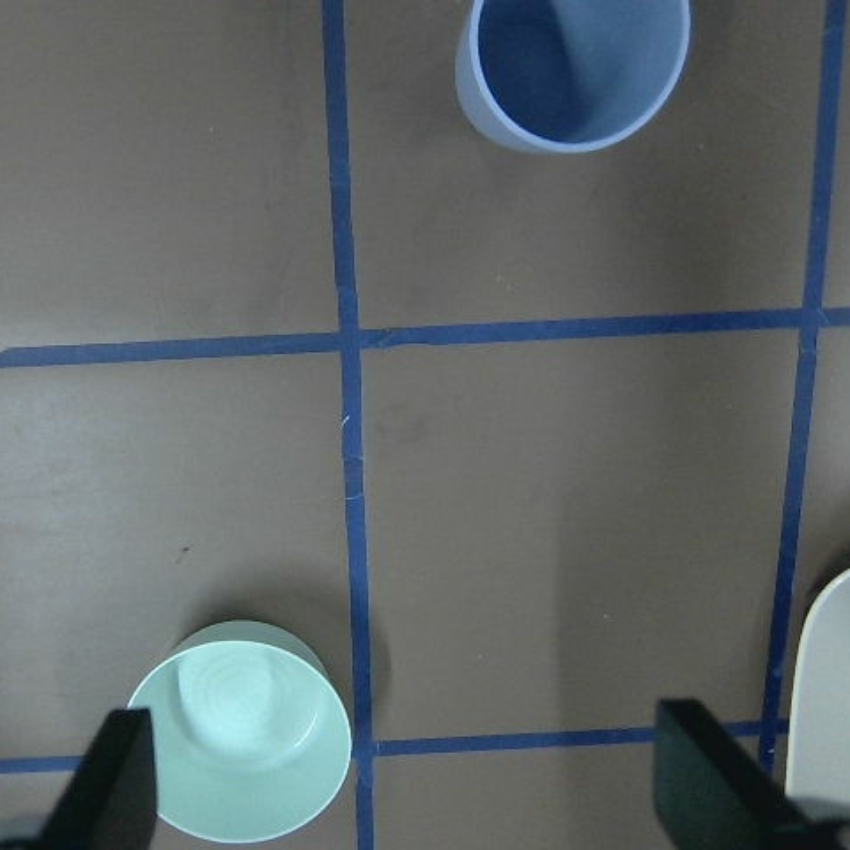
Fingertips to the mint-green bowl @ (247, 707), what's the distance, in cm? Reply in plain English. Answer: The distance separating the mint-green bowl from the fingertips is 32.8 cm.
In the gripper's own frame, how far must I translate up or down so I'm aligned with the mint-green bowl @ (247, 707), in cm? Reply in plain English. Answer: The up/down move of the end effector in its own frame that lines it up with the mint-green bowl @ (247, 707) is 13.2 cm down.
